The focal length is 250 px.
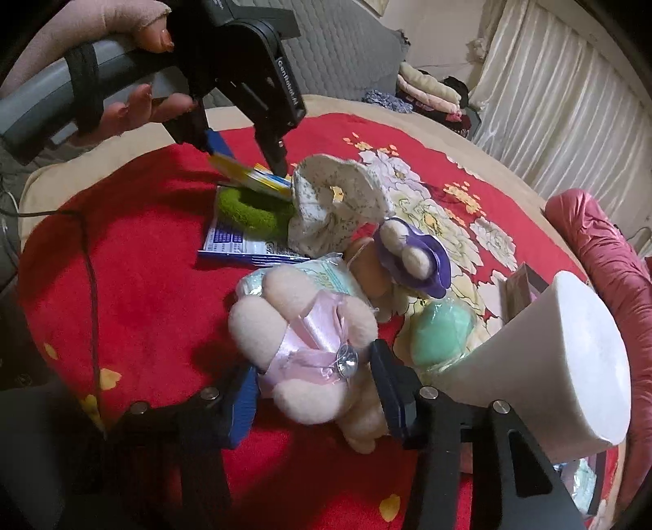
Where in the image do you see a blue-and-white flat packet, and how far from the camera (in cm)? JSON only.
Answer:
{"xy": [236, 245], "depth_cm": 16.1}

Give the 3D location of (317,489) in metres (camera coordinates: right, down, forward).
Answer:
(-0.002, 0.103, 0.091)

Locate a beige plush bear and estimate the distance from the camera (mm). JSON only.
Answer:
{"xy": [302, 338], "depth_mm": 104}

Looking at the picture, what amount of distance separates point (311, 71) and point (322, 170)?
86.0 cm

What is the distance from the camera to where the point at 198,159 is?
9.44 inches

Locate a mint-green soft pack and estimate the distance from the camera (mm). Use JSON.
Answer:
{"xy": [442, 330], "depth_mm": 142}

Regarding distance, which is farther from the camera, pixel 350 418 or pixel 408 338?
pixel 408 338

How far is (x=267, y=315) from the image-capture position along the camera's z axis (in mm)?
103

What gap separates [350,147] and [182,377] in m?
0.43

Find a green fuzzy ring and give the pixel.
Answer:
[253, 214]

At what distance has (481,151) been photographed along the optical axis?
1.16 m

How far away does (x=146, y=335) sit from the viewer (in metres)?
0.12

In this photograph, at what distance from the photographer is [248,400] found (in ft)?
0.28

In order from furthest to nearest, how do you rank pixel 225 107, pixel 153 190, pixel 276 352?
pixel 225 107, pixel 153 190, pixel 276 352

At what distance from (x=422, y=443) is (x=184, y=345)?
0.12 metres

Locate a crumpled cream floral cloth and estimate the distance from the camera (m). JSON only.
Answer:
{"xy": [326, 204], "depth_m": 0.155}

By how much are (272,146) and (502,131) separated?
110.84 inches

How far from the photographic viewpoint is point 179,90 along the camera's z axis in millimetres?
93

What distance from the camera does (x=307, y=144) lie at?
13.71 inches

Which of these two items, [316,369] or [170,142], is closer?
[316,369]

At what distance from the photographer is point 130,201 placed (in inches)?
6.81

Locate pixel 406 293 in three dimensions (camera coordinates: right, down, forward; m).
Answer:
(0.056, 0.010, 0.160)

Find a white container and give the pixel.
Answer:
[571,355]
